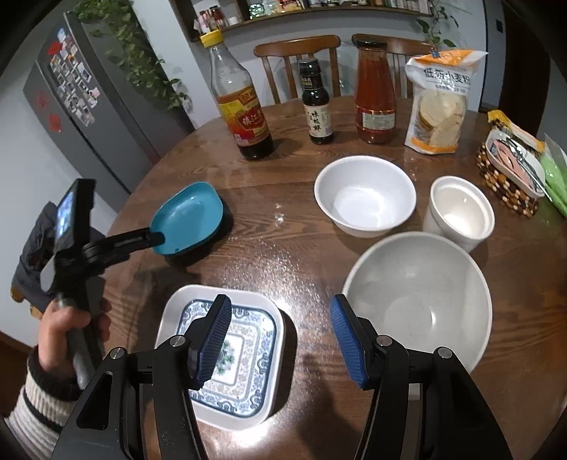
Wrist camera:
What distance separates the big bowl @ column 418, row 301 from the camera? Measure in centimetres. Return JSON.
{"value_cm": 18.4}
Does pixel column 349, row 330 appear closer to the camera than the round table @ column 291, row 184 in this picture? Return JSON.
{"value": true}
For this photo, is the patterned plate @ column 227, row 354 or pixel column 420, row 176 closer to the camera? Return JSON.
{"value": "patterned plate @ column 227, row 354"}
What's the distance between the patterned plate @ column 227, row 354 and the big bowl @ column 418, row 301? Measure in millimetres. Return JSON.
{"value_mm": 207}
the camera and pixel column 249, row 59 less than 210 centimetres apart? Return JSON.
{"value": true}
